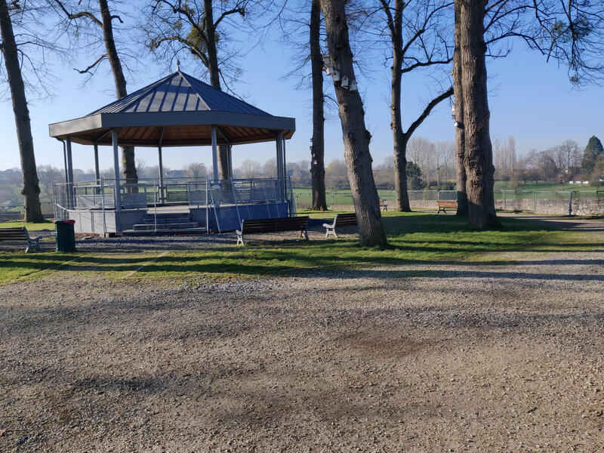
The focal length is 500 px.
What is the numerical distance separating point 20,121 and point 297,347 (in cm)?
2278

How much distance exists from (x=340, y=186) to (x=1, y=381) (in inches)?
2825

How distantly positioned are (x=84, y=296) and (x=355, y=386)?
209 inches

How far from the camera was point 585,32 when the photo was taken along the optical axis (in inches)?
546

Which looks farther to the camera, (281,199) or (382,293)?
(281,199)

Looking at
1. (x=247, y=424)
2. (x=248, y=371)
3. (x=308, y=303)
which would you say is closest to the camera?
(x=247, y=424)

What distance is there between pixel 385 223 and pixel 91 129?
34.5ft

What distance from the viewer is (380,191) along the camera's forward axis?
60.9 meters

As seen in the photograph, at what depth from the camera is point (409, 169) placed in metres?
63.4

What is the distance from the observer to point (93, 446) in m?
3.19

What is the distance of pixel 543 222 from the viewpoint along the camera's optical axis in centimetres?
1909

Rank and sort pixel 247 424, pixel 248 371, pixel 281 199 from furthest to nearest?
pixel 281 199
pixel 248 371
pixel 247 424

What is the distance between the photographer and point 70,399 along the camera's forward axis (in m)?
3.92

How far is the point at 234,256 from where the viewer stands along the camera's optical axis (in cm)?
1116

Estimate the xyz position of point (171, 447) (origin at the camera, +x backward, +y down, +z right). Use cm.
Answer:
(-317, 139, -82)

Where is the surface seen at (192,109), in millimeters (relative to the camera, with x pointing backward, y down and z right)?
(-17375, -4043, -3808)

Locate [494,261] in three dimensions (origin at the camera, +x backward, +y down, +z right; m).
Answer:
(-10.09, 0.71, 3.87)

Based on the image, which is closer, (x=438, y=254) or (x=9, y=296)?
(x=9, y=296)

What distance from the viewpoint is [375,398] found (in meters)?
3.82

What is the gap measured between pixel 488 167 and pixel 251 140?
1123 centimetres

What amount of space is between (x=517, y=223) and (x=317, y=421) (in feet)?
54.8

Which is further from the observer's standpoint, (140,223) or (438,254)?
(140,223)

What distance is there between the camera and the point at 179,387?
4109 millimetres
